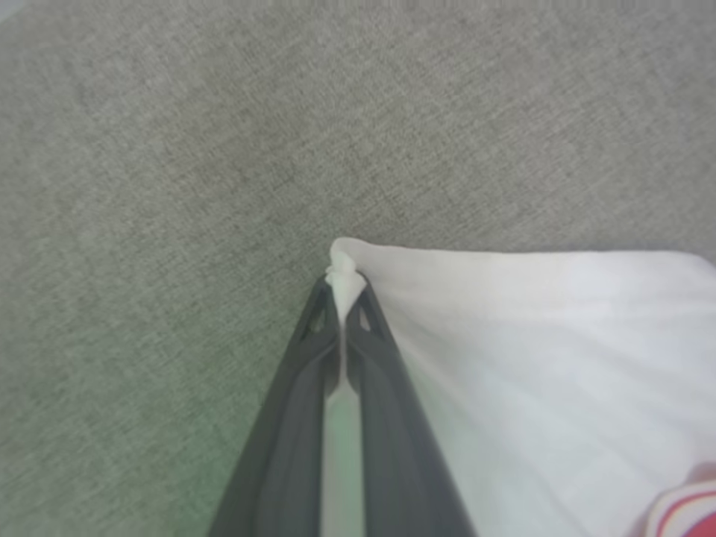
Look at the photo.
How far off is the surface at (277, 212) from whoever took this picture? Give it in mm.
84 millimeters
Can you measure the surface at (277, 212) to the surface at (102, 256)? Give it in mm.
41 millimeters
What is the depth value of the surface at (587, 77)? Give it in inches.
3.5 inches
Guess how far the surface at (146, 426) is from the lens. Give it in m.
0.087 meters
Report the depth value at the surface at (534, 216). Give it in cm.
9.0 centimeters
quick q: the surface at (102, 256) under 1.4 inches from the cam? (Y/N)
N
